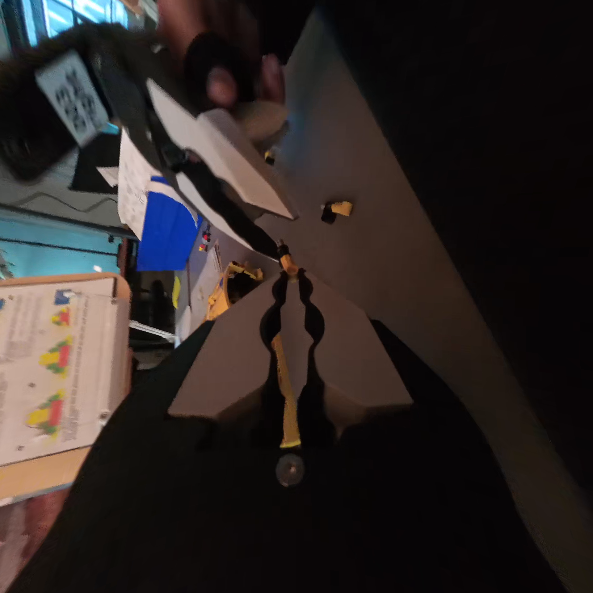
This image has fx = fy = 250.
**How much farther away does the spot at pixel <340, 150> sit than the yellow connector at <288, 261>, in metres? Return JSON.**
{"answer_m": 0.05}

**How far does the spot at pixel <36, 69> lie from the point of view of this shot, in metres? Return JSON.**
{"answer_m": 0.13}

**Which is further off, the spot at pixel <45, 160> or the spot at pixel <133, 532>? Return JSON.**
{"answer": "spot at pixel <45, 160>"}

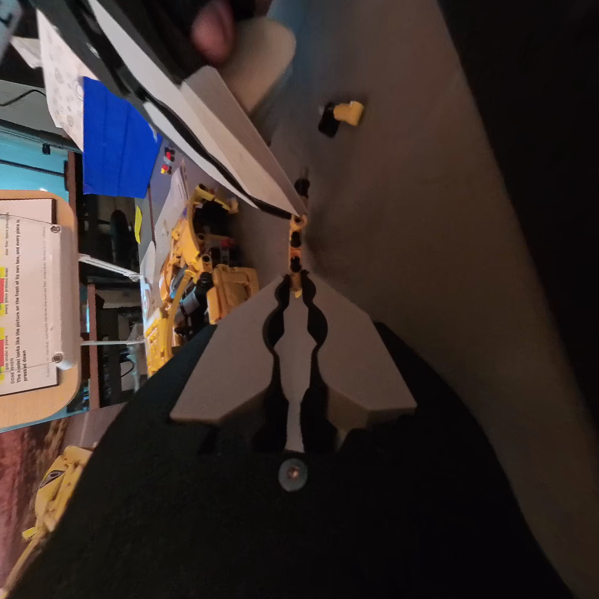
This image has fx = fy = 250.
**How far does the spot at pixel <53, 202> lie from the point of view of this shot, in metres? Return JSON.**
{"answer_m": 0.39}

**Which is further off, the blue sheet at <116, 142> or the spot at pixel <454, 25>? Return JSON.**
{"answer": "blue sheet at <116, 142>"}

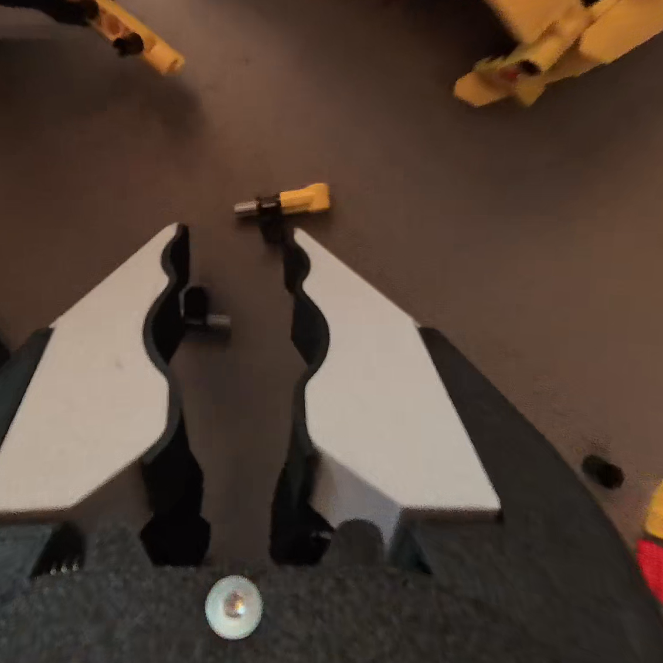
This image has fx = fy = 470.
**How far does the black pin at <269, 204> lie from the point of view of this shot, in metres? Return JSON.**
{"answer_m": 0.15}

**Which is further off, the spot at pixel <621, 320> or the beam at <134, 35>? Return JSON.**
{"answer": "spot at pixel <621, 320>"}

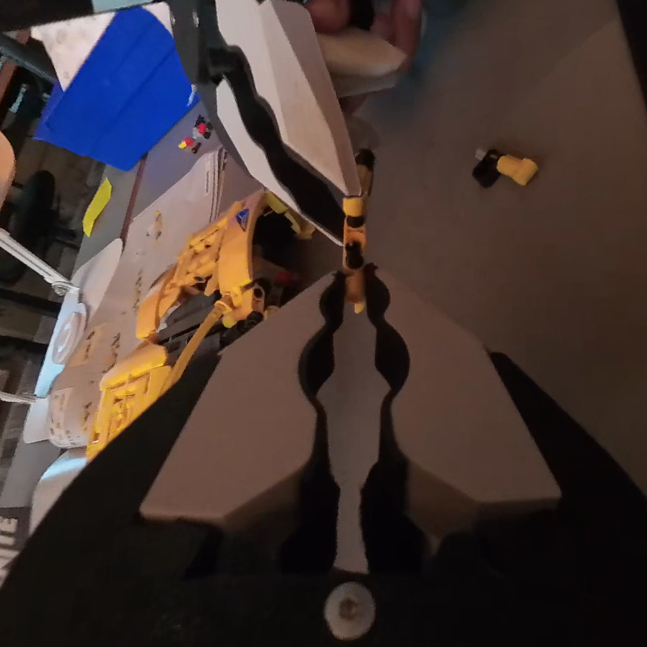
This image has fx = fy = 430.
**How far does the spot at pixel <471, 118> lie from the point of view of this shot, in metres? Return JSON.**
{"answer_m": 0.20}

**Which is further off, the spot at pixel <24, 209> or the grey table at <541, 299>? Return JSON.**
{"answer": "spot at pixel <24, 209>"}

